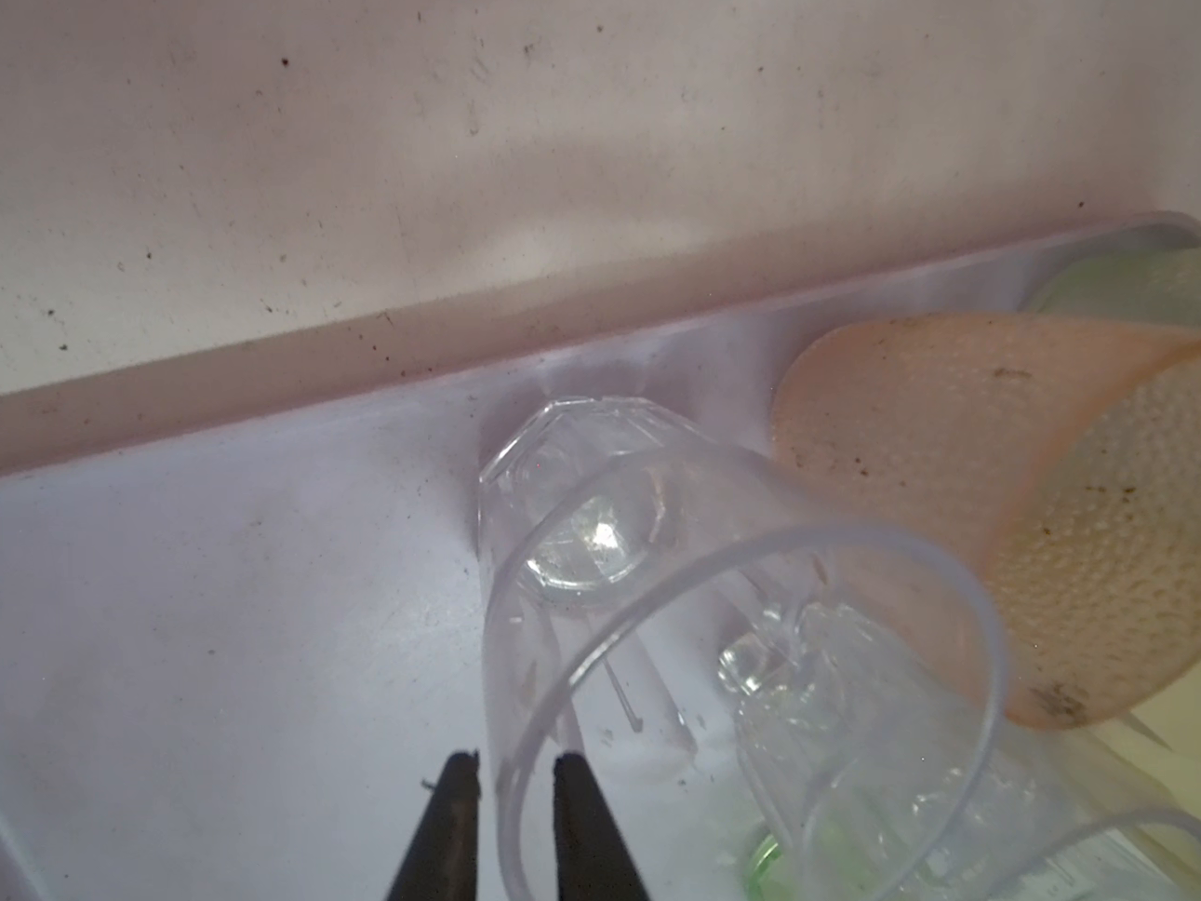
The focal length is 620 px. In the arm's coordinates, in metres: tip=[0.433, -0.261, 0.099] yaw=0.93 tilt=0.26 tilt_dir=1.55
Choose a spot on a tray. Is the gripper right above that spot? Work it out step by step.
Tray: at (140, 661)
Spot straight below the gripper: (444, 544)
Gap right in the image ~ -0.080 m
Gap up in the image ~ -0.023 m
Image right, in the arm's axes = (cos(yaw), sin(yaw)) = (cos(0.93), sin(0.93)) = (0.598, 0.802)
Image up, in the arm's axes = (-sin(yaw), cos(yaw)) = (-0.802, 0.598)
Move = gap right * image right + gap up * image up = -0.080 * (0.598, 0.802) + (-0.023) * (-0.802, 0.598) = (-0.029, -0.078) m
Goal = tip + move = (0.433, -0.261) + (-0.029, -0.078) = (0.404, -0.339) m
Distance to move = sqrt((-0.029)**2 + (-0.078)**2) = 0.083 m
Lined up (within 0.02 m)? 0.083 >= 0.02, so no
